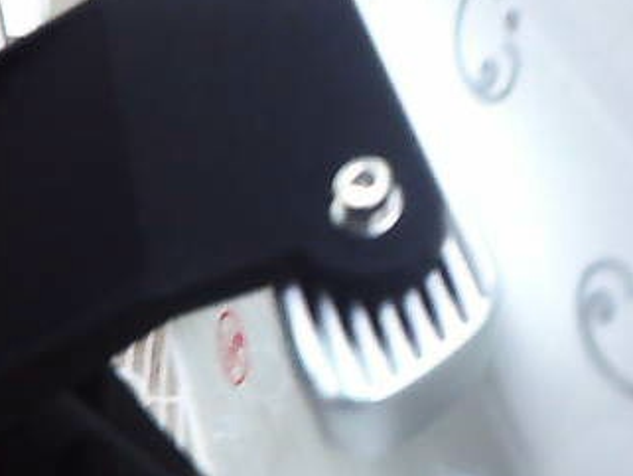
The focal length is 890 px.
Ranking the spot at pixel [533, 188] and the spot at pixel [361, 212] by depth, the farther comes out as the spot at pixel [533, 188].
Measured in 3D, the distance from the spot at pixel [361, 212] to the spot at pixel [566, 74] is 3.6 cm.
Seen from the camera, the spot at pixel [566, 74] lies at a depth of 10.8 cm.
